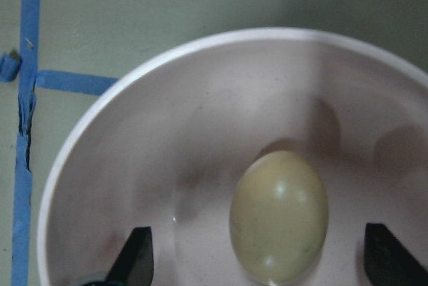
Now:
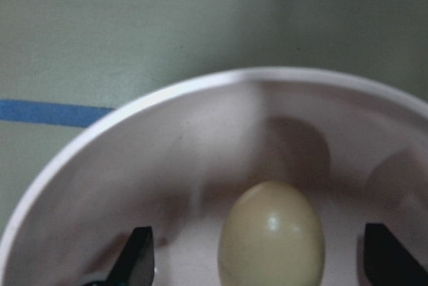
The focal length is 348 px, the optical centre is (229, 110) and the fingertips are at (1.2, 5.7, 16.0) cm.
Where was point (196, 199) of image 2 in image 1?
[213, 170]
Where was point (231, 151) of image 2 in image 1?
[247, 123]
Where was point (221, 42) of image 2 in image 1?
[241, 23]
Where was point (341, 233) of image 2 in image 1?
[345, 206]
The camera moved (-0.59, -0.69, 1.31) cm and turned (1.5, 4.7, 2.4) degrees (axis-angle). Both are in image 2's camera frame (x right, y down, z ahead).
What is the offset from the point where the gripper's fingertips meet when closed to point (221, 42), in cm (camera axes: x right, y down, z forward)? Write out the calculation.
Match in image 1: (241, 23)
Lens distortion: small
With the camera's turn undone = (241, 23) rotated by (-1.5, -4.7, -2.4) degrees = (209, 33)
Disparity in x = 209 − 221 = -12 px
Pixels from centre = 209 − 229 = -20 px
Depth = (focal length × move right − pixels from centre × move ahead) / disparity = (348 × (-0.59) − (-20) × 1.31) / (-12) = (-205.32 − (-26.2)) / (-12) = -179.12 / (-12) = 14.9 cm
Right of the camera = (x − centre x) × depth / focal length = (221 − 229) × 14.9 / 348 = -0.3 cm
Down from the camera = (y − centre y) × depth / focal length = (42 − 110) × 14.9 / 348 = -2.9 cm
From the fingertips = (right, down, depth) − fingertips = (-0.3, -2.9, 14.9) − (1.2, 5.7, 16.0) = (-1.5, -8.6, -1.1) cm
Between the fingers? no
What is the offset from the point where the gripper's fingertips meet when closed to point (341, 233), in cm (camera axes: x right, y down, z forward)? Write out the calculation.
Match in image 1: (345, 206)
Lens distortion: small
With the camera's turn undone = (345, 206) rotated by (-1.5, -4.7, -2.4) degrees = (319, 209)
Disparity in y = 209 − 233 = -24 px
Pixels from centre = 209 − 110 = 99 px
Depth = (focal length × move down − pixels from centre × move ahead) / disparity = (348 × (-0.69) − 99 × 1.31) / (-24) = (-240.12 − 129.69) / (-24) = -369.81 / (-24) = 15.4 cm
Right of the camera = (x − centre x) × depth / focal length = (341 − 229) × 15.4 / 348 = 5.0 cm
Down from the camera = (y − centre y) × depth / focal length = (233 − 110) × 15.4 / 348 = 5.4 cm
From the fingertips = (right, down, depth) − fingertips = (5.0, 5.4, 15.4) − (1.2, 5.7, 16.0) = (3.8, -0.3, -0.6) cm
Between the fingers? maybe
